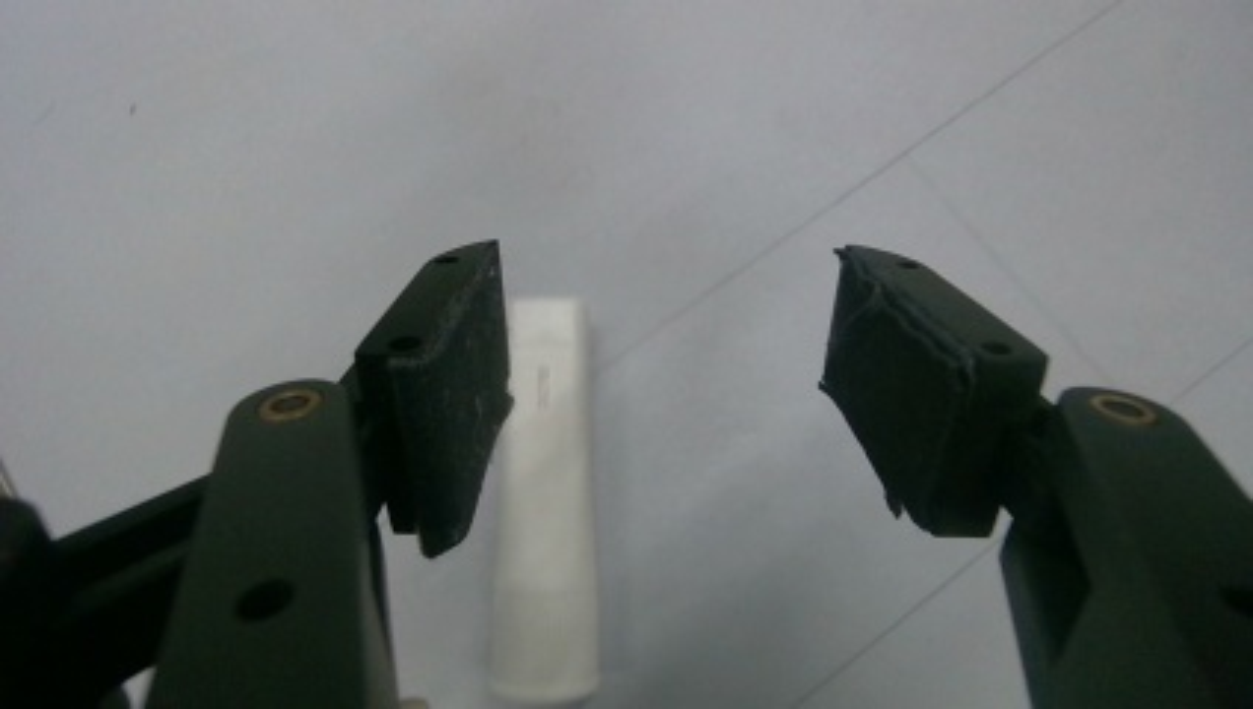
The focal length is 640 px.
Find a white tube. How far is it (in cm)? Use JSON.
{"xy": [545, 627], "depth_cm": 14.3}
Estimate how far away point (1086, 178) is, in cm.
17.5
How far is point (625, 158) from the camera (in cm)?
18.3
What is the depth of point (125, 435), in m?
0.173
